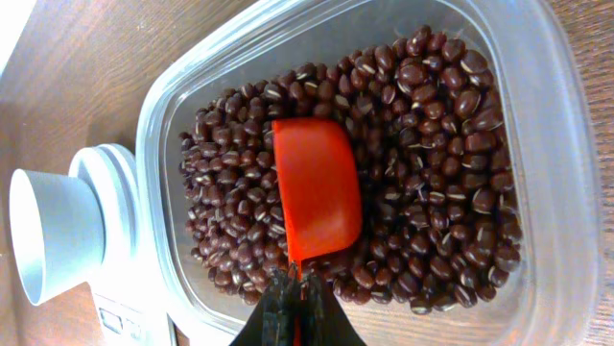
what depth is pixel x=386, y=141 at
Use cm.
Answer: 10.4
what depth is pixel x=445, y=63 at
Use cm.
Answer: 9.3
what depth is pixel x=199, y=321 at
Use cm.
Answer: 13.5
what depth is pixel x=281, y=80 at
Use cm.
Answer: 12.0
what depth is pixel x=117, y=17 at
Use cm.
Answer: 32.6
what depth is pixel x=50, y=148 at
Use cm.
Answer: 51.6
